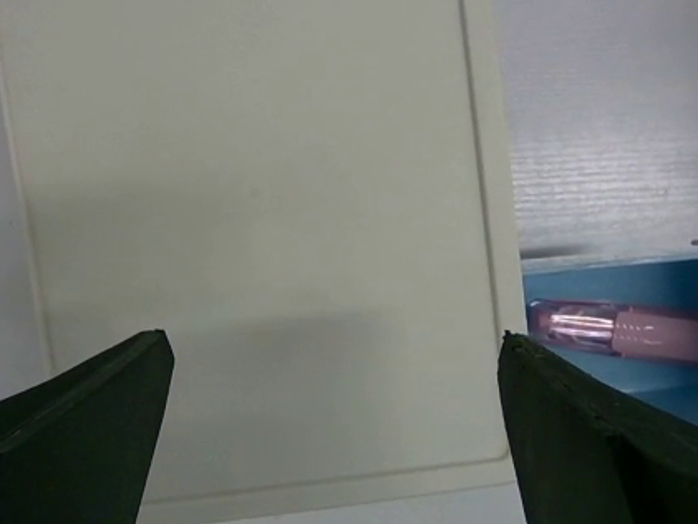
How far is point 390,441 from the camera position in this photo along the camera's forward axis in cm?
23.0

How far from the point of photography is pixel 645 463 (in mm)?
74

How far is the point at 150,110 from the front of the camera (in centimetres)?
22.1

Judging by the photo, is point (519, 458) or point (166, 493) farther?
point (166, 493)

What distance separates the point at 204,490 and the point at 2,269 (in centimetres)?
23.1

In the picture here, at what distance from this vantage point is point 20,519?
0.086 metres

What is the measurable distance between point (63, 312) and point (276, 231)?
7.8 centimetres

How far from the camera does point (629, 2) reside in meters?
0.377

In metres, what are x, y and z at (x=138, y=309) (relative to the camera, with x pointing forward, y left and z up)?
(0.225, 0.073, -0.016)

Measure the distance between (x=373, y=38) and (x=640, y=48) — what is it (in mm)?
232

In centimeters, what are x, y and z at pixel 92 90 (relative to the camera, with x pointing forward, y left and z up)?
(22.0, 8.7, 5.8)

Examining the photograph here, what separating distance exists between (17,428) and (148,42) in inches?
6.44

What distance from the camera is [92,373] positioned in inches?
4.50

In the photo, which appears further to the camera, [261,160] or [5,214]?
[5,214]

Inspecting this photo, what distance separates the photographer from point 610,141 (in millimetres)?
382

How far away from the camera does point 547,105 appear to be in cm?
38.0

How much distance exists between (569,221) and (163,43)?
259 mm

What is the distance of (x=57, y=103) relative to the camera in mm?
220

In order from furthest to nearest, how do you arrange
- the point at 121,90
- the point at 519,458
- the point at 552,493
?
the point at 121,90 → the point at 519,458 → the point at 552,493

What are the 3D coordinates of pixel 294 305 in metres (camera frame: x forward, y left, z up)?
(0.226, 0.019, -0.015)

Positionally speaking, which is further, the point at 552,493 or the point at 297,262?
the point at 297,262

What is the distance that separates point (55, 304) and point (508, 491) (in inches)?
11.47

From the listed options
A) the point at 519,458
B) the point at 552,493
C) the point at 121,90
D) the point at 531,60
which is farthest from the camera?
the point at 531,60
